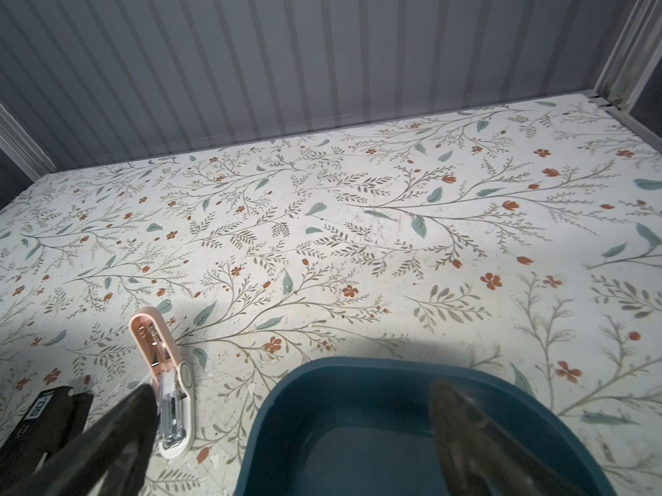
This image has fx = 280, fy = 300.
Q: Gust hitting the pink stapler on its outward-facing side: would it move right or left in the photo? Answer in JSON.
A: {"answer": "right"}
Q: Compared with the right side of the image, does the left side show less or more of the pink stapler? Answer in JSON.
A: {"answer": "more"}
